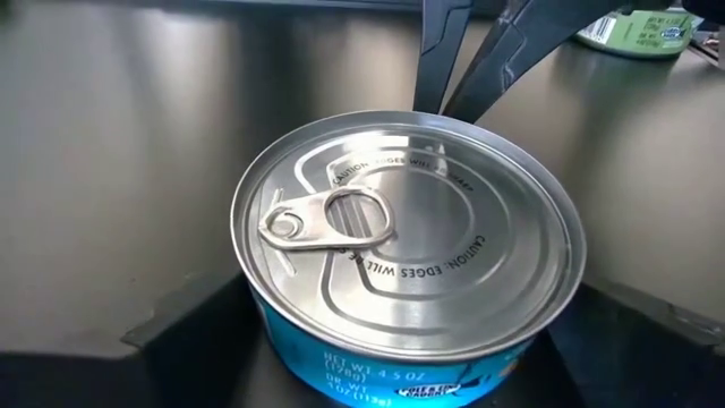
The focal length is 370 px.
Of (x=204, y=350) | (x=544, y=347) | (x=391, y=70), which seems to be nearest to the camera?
(x=204, y=350)

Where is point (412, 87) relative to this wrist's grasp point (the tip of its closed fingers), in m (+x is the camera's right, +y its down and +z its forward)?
(0.016, -0.086, 0.097)

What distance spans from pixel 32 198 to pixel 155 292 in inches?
2.72

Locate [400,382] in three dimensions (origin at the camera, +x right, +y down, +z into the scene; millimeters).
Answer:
(7, 33, 70)

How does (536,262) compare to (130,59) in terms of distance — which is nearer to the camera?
(536,262)

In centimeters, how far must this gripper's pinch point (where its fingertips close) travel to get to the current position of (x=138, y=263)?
7.9

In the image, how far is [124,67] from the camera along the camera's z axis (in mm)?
209

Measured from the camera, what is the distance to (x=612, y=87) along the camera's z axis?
220 mm

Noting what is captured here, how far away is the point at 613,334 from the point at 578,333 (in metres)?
0.011

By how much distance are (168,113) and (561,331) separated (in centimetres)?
18.2

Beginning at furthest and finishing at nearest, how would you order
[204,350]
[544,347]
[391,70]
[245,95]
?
1. [391,70]
2. [245,95]
3. [544,347]
4. [204,350]

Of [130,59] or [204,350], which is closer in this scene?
[204,350]

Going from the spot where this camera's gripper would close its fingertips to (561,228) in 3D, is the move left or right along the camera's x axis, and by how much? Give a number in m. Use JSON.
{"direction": "right", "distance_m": 0.035}

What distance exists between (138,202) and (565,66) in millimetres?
258

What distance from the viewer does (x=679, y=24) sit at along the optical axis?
9.47 inches

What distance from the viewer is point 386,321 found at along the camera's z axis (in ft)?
0.224

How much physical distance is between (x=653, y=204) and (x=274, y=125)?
16.2 cm

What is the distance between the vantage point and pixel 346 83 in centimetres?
20.7

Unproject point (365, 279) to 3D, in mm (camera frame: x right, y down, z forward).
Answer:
(0, 15, 74)

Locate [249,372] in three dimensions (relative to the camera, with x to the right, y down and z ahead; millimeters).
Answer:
(-28, 40, 89)

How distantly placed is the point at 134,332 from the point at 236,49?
0.711ft

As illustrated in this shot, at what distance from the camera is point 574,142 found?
17.2 cm

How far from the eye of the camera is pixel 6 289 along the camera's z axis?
0.334 feet

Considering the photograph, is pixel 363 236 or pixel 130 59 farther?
pixel 130 59

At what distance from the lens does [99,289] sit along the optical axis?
103 millimetres

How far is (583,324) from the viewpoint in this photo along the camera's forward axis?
8.3cm

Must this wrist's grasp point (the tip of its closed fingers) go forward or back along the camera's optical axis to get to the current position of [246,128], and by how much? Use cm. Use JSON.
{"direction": "forward", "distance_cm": 5.8}
